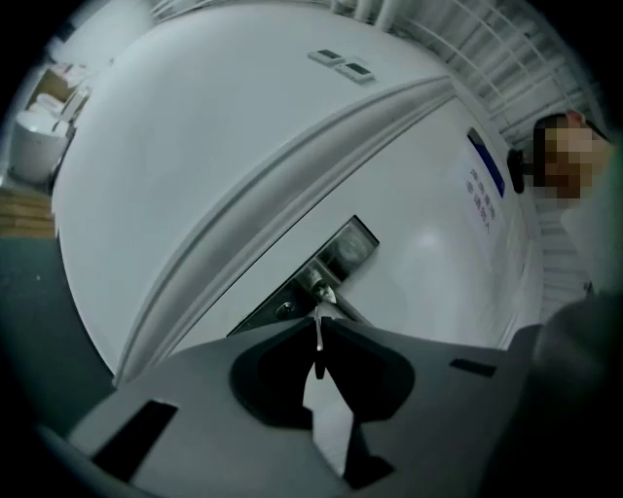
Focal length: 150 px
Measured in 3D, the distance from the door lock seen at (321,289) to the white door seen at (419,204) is 26.8 cm.
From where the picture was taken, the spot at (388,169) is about 26.3 cm away.
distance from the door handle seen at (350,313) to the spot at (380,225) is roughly 17.4 cm
